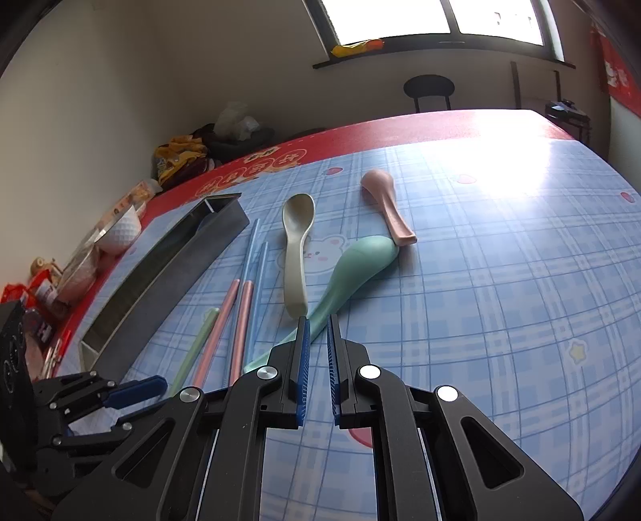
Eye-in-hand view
For the point at (171, 142) versus the point at (157, 278), closer to the camera is the point at (157, 278).
Of the point at (158, 365) and the point at (431, 286), the one in front from the camera's view is the point at (431, 286).
The estimated depth of the point at (390, 253) from the camera is 7 inches.
The distance between the lens and the point at (353, 160) is 14 inches.
A straight line from the point at (117, 182) to the point at (157, 278) would be 37 inches long.
Measured from the camera, the point at (117, 182) is 30 inches away.
The direct distance between the point at (158, 365) and the point at (431, 286) works out to 9 inches.
